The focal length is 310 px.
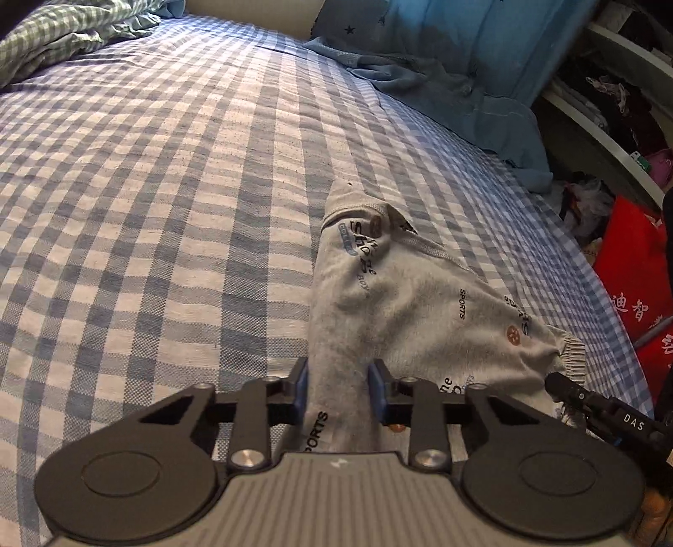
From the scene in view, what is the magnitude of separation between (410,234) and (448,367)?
0.111 m

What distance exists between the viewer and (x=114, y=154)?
19.5cm

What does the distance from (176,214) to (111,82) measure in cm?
29.2

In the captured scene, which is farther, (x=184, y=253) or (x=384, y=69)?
(x=384, y=69)

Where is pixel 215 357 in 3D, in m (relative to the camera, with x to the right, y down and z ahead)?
(-0.064, 0.034, 0.150)

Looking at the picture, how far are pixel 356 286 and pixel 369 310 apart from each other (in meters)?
0.016

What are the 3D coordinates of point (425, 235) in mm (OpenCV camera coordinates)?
(91, -60, 323)

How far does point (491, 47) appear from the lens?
0.878 meters

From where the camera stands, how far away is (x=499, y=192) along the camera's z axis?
620 millimetres

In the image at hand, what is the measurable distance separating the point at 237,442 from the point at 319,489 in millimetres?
24

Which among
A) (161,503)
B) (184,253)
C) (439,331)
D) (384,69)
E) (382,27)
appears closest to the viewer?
(161,503)

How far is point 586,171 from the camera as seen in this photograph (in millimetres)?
1101

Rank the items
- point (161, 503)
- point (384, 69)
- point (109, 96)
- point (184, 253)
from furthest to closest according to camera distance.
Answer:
point (384, 69), point (109, 96), point (184, 253), point (161, 503)

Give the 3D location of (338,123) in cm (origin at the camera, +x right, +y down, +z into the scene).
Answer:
(-0.3, -24.7, 41.2)

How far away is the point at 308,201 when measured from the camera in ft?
0.855

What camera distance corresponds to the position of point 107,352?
4.80 inches

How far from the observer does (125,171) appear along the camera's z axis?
0.190m

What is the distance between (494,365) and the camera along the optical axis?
20.1cm

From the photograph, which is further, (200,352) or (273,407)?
(200,352)

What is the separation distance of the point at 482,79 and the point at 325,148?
1.162 meters

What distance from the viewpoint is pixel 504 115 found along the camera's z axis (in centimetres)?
88.8

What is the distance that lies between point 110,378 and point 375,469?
0.132 metres
